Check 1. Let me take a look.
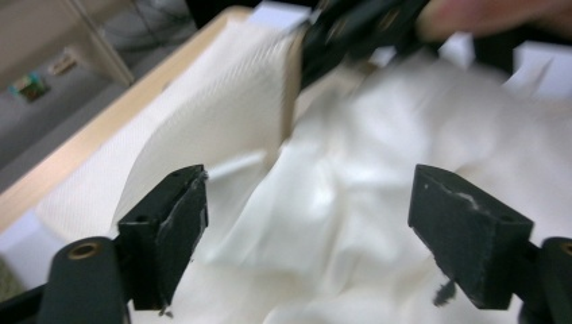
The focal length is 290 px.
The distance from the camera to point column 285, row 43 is 13.7 cm.
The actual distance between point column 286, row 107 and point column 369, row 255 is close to 16.0 cm.
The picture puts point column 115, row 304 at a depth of 4.4 cm.
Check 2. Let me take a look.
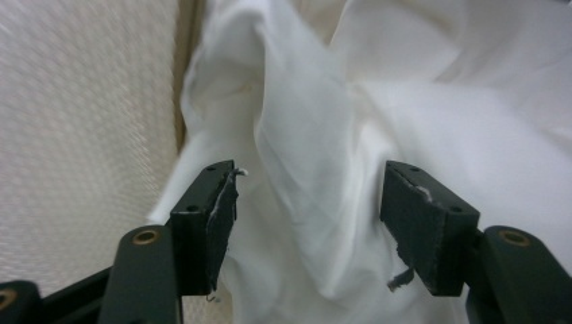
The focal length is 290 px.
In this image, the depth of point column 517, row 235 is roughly 6.7 cm.
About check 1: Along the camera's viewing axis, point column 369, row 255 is 24.8 cm out.
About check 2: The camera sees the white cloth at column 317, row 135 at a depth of 10.6 cm.
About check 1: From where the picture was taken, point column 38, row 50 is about 138.5 cm away.
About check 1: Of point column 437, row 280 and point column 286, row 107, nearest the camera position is point column 286, row 107.
